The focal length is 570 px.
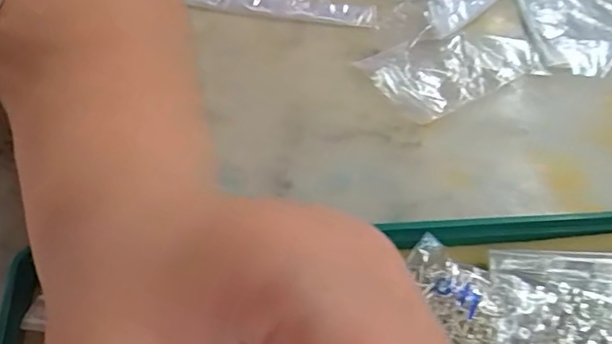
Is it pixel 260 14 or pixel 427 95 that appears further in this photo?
pixel 260 14

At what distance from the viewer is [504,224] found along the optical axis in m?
0.234

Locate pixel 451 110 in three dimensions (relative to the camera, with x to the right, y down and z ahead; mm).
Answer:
(80, -34, 315)

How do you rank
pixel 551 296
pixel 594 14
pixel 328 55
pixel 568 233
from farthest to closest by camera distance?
pixel 594 14, pixel 328 55, pixel 568 233, pixel 551 296

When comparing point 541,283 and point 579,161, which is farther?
point 579,161

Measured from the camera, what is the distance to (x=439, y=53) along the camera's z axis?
34.2 centimetres

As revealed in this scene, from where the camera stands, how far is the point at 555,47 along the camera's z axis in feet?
1.149

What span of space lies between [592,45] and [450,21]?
87 millimetres

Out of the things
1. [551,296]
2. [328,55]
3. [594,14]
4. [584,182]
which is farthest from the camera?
[594,14]

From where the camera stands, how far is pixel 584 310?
21.6 centimetres

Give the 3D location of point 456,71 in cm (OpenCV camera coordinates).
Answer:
(8.8, -5.9, 33.4)

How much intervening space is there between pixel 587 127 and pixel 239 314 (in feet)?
0.943

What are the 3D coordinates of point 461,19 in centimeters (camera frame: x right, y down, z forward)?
(9.7, -9.6, 35.6)

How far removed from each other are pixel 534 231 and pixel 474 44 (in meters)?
0.152

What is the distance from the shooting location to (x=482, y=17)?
365mm

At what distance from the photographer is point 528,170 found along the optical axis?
29.6 cm

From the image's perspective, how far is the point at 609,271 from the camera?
224 millimetres

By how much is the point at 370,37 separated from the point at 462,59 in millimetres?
57

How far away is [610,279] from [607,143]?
121mm

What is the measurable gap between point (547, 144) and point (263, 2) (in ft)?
0.623

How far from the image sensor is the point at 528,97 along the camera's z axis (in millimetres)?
330

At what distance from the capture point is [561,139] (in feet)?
1.036

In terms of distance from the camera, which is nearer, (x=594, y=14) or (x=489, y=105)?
(x=489, y=105)
